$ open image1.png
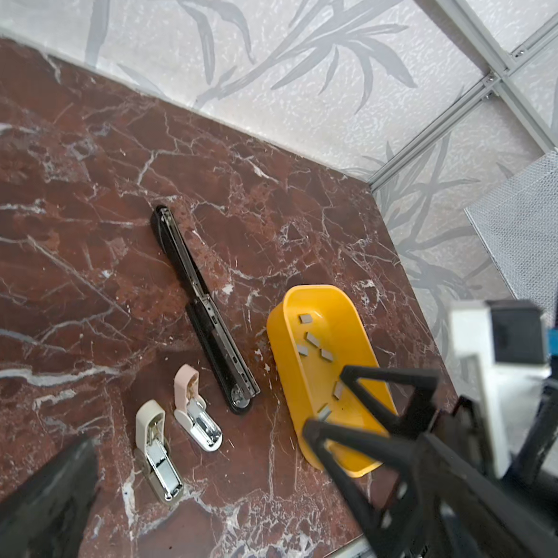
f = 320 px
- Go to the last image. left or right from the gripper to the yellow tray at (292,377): Right.
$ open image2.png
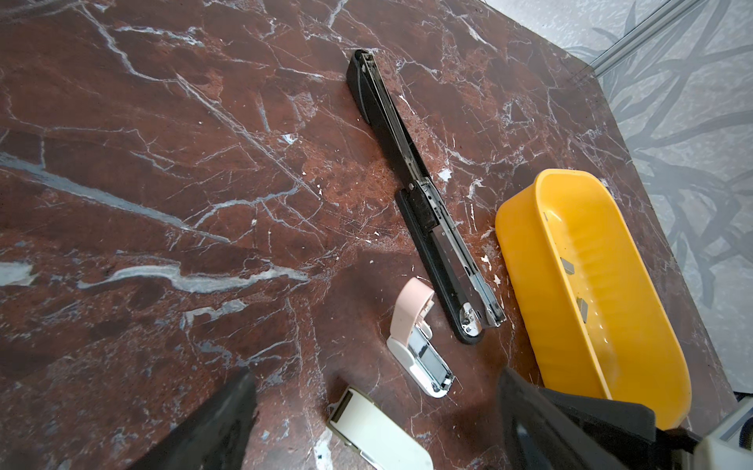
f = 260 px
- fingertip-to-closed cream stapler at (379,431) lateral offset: Right by 0.3 centimetres.
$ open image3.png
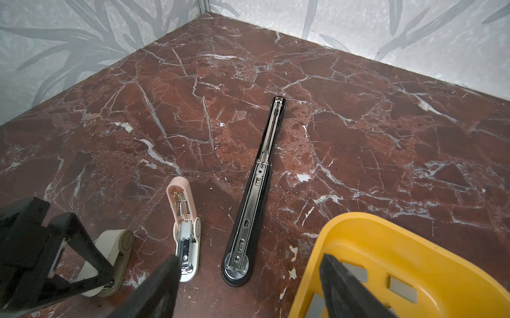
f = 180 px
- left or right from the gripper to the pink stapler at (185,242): Left.
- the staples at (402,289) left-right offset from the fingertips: Right by 16.9 centimetres.
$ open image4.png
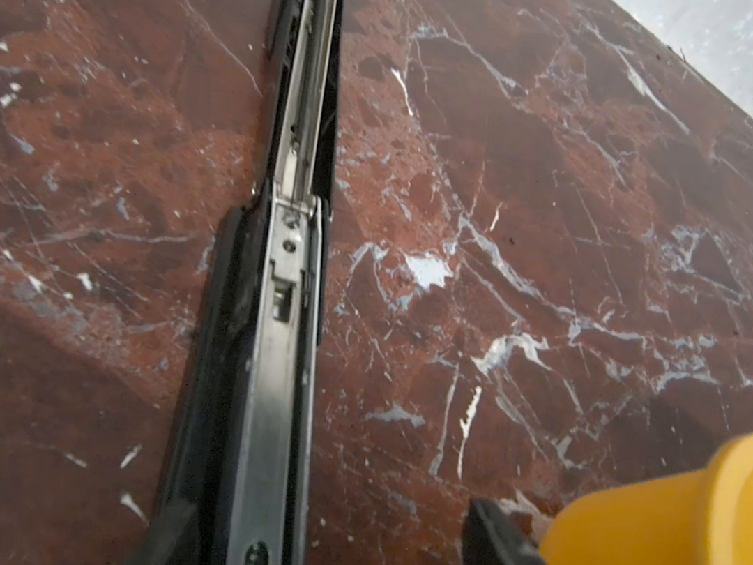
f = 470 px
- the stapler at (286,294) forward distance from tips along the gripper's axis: 4.4 centimetres.
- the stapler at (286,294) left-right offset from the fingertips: Left by 0.9 centimetres.
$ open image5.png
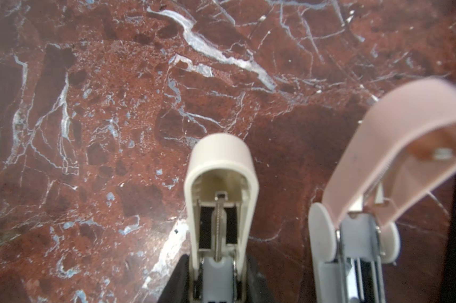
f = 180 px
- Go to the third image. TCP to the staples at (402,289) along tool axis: 5.1 centimetres.
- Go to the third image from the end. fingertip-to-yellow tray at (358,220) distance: 14.3 centimetres.
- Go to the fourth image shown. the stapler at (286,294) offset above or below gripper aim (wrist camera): Up by 2.2 centimetres.
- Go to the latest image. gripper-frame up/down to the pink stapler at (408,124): Up by 7.5 centimetres.
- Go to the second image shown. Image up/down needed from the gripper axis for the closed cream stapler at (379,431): Down.
